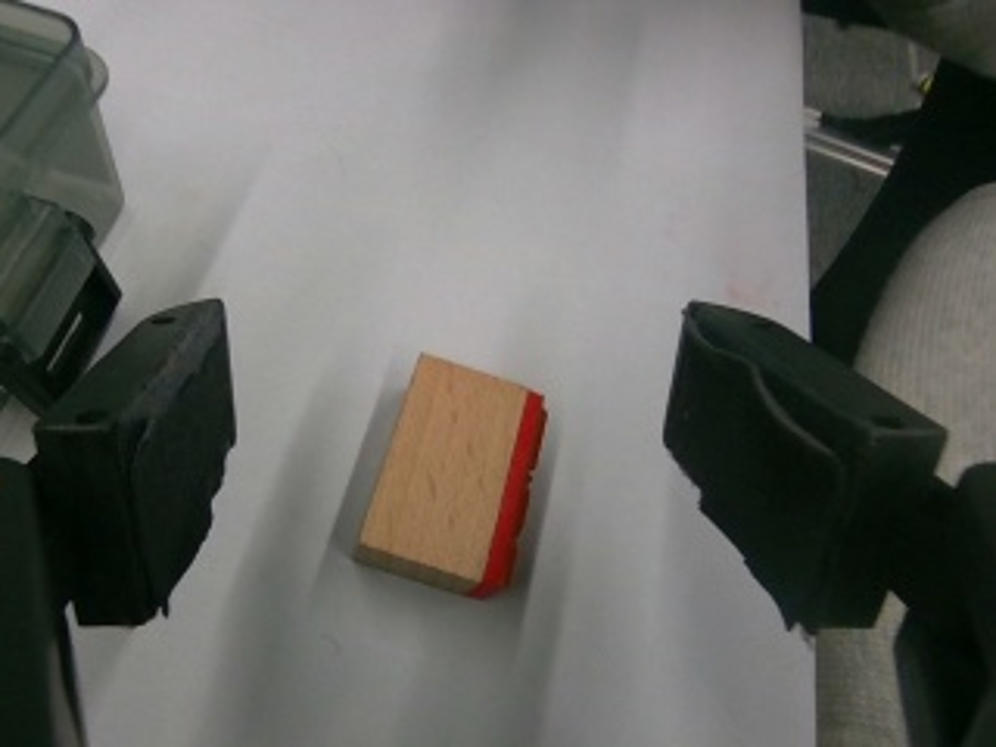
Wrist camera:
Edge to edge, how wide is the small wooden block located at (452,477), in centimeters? 2.5
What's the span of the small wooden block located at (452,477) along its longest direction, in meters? 0.036
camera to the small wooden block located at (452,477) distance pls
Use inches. 4.4
